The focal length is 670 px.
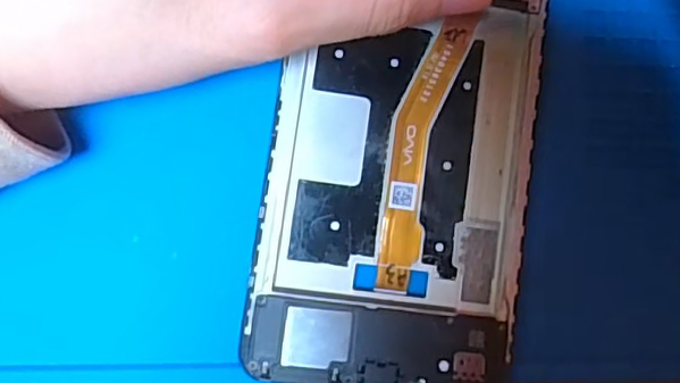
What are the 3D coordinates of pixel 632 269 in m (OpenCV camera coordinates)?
(0.085, 0.022, 0.194)

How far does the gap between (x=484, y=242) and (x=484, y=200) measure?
0.037ft

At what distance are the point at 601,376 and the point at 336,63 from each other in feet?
0.376

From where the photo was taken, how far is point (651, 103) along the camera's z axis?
191 millimetres

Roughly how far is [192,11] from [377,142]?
65mm

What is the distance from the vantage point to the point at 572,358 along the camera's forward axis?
0.192 m

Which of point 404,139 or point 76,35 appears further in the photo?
point 404,139

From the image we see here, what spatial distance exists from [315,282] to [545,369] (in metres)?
0.068

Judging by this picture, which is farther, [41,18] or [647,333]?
[647,333]

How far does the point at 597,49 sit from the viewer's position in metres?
0.190

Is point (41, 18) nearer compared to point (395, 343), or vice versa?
point (41, 18)

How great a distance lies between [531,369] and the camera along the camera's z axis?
189 mm

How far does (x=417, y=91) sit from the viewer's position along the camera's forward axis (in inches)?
7.21

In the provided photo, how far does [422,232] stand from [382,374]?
0.037 m

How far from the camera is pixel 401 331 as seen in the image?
0.179 metres

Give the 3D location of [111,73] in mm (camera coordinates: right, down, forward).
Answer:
(-48, -25, 142)

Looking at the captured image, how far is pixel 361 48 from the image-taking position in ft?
0.596

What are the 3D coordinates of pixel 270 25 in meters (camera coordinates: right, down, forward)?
(-0.015, -0.036, 0.145)

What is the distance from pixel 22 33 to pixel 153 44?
0.081 ft

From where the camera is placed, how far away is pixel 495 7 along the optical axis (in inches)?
7.23

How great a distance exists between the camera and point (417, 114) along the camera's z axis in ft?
0.600
